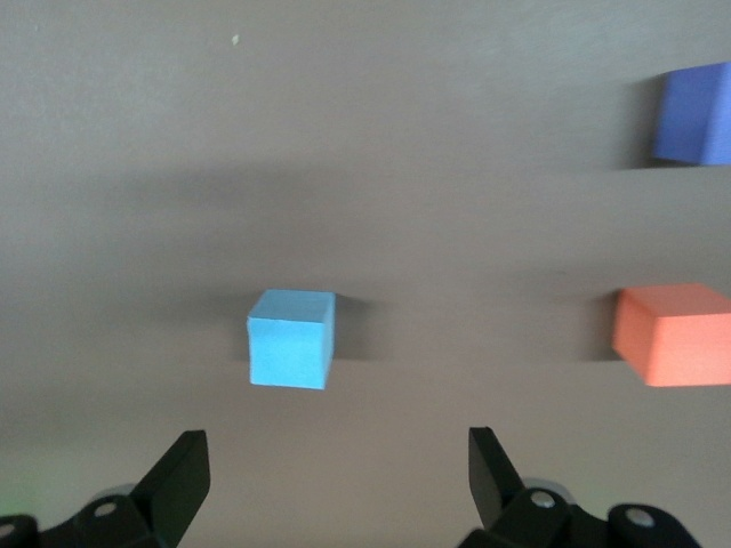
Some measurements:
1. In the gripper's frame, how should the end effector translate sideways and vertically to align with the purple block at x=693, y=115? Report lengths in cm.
Go 23 centimetres to the right and 15 centimetres up.
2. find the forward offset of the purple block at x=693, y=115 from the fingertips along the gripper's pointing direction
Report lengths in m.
0.14 metres or so.
